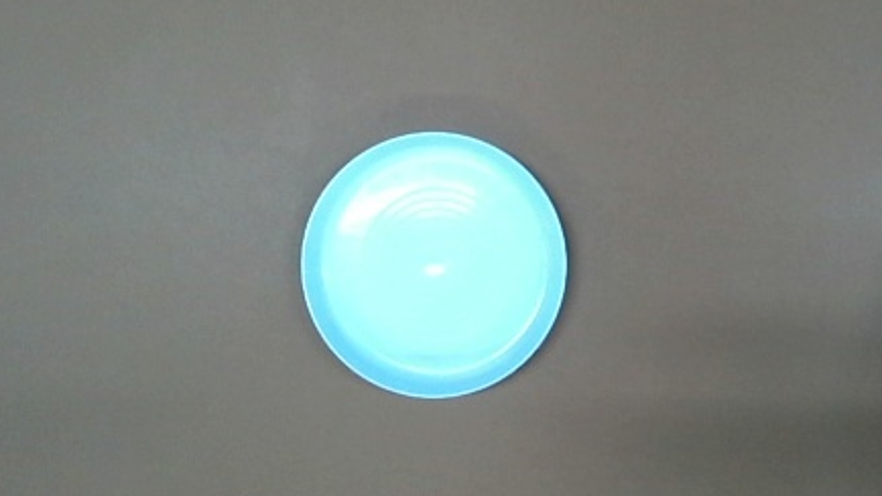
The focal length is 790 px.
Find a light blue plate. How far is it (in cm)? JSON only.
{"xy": [433, 255], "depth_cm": 56.3}
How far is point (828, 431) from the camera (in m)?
0.565
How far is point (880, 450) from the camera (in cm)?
56.5
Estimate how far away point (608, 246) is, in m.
0.566
